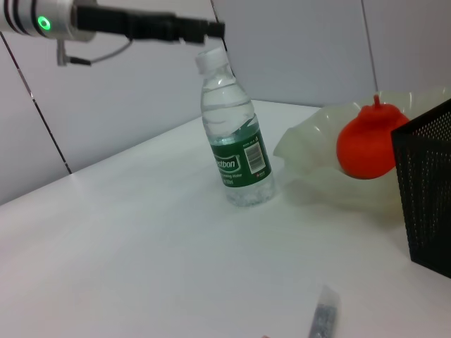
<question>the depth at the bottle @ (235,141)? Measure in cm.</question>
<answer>About 46.0 centimeters</answer>
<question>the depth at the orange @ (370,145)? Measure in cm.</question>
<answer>About 44.8 centimeters</answer>
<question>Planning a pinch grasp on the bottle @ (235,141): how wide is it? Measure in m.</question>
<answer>About 0.060 meters</answer>
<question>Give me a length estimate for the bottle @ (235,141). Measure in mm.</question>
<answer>About 177 millimeters</answer>
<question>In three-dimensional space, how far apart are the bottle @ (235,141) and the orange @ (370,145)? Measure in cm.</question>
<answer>About 14.1 centimeters</answer>
